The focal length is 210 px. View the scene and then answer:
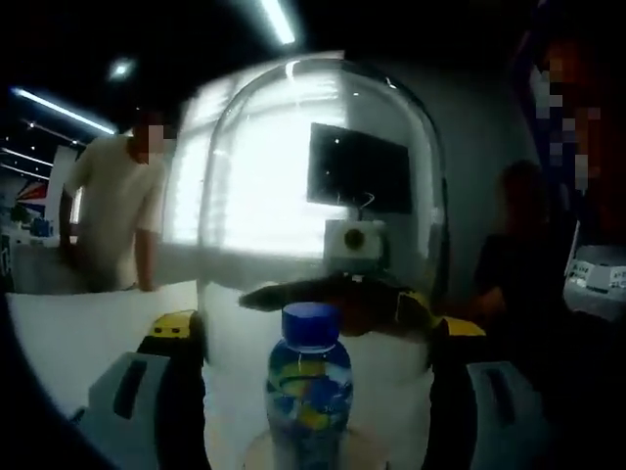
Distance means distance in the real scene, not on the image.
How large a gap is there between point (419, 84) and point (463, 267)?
1.411 metres

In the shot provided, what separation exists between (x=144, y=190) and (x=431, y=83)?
203.9 cm

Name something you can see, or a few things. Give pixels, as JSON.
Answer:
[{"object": "white tabletop", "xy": [88, 333]}, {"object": "clear dome cover", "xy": [323, 195]}, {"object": "pale shirt", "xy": [112, 220]}, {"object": "dark screen", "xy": [357, 170]}]

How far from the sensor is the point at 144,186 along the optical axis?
66.5 centimetres

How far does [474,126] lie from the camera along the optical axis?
41.74 inches

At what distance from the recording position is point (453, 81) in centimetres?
112.6

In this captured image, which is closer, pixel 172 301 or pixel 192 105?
pixel 172 301

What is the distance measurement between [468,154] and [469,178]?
0.604ft

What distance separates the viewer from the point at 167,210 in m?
1.750

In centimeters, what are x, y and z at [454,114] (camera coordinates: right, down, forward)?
(100.5, -84.9, 112.1)

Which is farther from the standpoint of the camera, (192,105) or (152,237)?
(192,105)

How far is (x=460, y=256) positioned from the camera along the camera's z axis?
3.416 feet

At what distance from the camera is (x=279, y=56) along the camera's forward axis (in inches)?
64.22

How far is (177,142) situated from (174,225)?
1013mm

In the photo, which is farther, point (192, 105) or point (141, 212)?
point (192, 105)

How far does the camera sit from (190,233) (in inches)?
63.45

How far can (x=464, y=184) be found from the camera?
1072mm

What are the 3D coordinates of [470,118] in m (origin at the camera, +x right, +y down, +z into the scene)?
(1.134, -0.816, 1.072)
